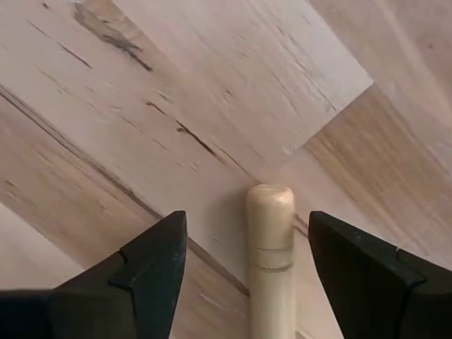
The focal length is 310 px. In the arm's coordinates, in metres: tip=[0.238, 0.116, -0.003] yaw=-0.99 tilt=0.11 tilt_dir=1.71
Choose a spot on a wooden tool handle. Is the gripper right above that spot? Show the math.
Wooden tool handle: pixel (268, 247)
Where the gripper would land: (254, 221)
Error right in the image ≈ 0.005 m
Error up in the image ≈ -0.007 m
Image right, in the arm's axes = (cos(yaw), sin(yaw)) = (cos(-0.99), sin(-0.99)) = (0.549, -0.836)
Image up, in the arm's axes = (-sin(yaw), cos(yaw)) = (0.836, 0.549)
Move = error right × image right + error up × image up = 0.005 × (0.549, -0.836) + (-0.007) × (0.836, 0.549) = (-0.003, -0.008) m
Target = tip + move = (0.238, 0.116) + (-0.003, -0.008) = (0.235, 0.108) m
Length of the move = √((-0.003)² + (-0.008)²) = 0.009 m
Lined up (within 0.02 m)? 0.009 < 0.02, so yes
